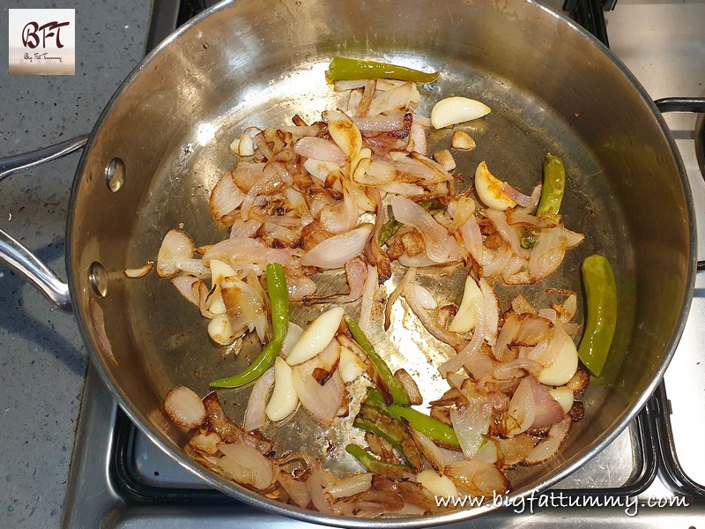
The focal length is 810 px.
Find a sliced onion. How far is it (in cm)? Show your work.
Pixel: (246, 252)
Opposite edges: (206, 251), (291, 255)
Apparent span = √((291 - 206)² + (255 - 251)²) = 85 px
Real span ≈ 4.0 cm
Depth = focal length × real span / apparent span = 810 × 4.0 / 85 = 38.1 cm
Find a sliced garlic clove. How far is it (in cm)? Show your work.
Pixel: (282, 392)
Opposite edges: (279, 420), (284, 360)
Apparent span = √((284 - 279)² + (420 - 360)²) = 60 px
Real span ≈ 2.7 cm
Depth = focal length × real span / apparent span = 810 × 2.7 / 60 = 36.5 cm
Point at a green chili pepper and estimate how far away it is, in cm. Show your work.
Pixel: (276, 327)
Opposite edges: (242, 385), (283, 268)
Apparent span = √((283 - 242)² + (385 - 268)²) = 124 px
Real span ≈ 5.6 cm
Depth = focal length × real span / apparent span = 810 × 5.6 / 124 = 36.6 cm
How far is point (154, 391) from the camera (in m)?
0.37
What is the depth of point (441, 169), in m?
0.40
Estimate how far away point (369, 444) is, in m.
0.36
